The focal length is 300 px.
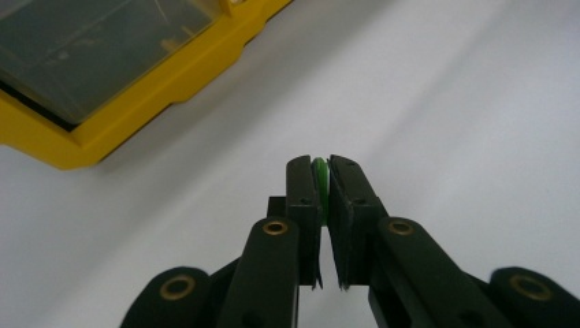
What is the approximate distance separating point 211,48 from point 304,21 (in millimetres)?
77

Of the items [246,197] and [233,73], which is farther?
[233,73]

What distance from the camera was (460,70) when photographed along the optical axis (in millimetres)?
193

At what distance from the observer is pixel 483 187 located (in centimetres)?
16.2

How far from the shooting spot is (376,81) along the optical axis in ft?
0.635

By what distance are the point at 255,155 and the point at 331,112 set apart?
5.5 centimetres

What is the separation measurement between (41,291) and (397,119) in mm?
220

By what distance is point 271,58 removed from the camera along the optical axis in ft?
0.681

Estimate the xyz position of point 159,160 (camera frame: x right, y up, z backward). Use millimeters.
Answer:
(-80, 2, -182)

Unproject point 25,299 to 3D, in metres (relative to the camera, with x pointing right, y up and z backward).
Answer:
(-0.139, -0.071, -0.155)

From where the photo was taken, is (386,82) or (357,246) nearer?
(357,246)

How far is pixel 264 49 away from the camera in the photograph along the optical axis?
21.1cm

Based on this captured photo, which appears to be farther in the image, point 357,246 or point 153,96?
point 153,96

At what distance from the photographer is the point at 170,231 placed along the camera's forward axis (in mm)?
164

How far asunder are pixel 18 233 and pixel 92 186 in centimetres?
4.6

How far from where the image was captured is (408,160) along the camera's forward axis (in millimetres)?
171

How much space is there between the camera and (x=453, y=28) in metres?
0.207

